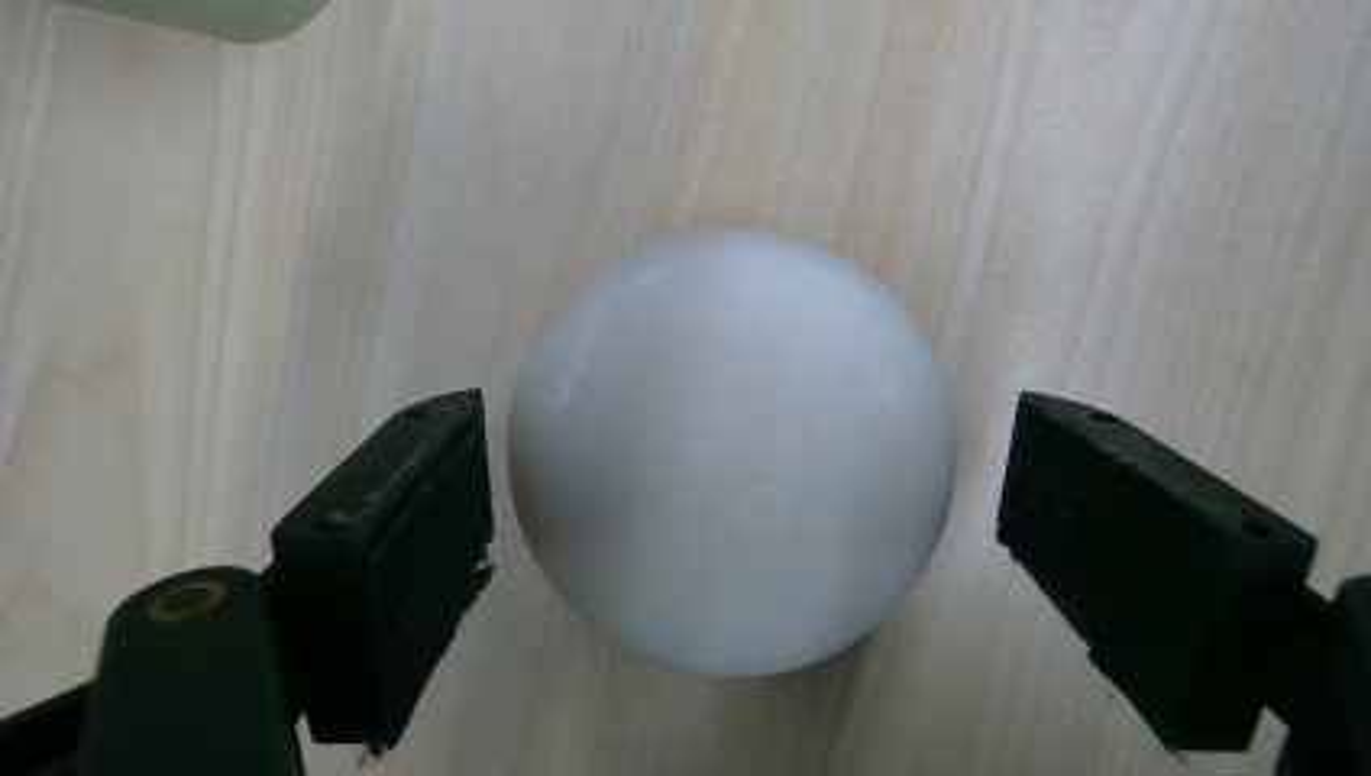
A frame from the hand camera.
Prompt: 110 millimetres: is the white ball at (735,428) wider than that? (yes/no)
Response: No.

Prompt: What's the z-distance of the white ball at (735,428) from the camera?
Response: 3.8 inches.

